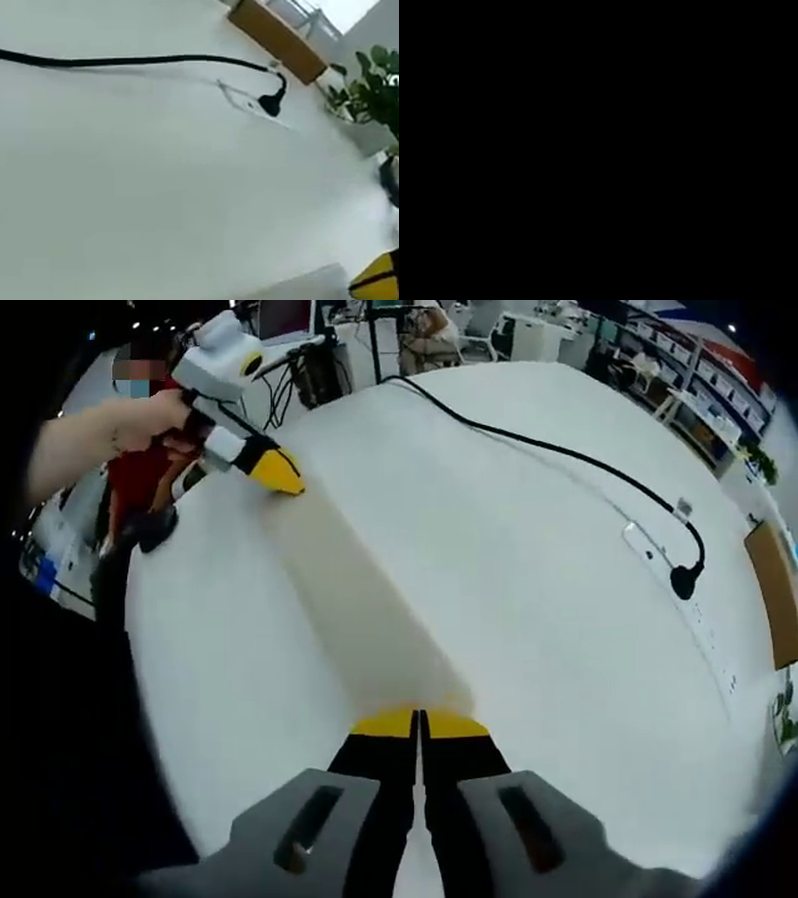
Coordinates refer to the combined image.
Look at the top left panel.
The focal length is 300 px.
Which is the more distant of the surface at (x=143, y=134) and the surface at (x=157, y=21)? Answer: surface at (x=157, y=21)
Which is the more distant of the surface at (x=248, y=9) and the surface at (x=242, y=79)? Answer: surface at (x=248, y=9)
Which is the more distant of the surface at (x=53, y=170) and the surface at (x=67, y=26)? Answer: surface at (x=67, y=26)
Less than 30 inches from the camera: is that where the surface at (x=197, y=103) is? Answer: yes
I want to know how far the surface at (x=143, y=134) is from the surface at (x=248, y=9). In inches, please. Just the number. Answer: 25.6
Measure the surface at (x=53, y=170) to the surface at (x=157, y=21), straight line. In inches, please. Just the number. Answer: 13.4
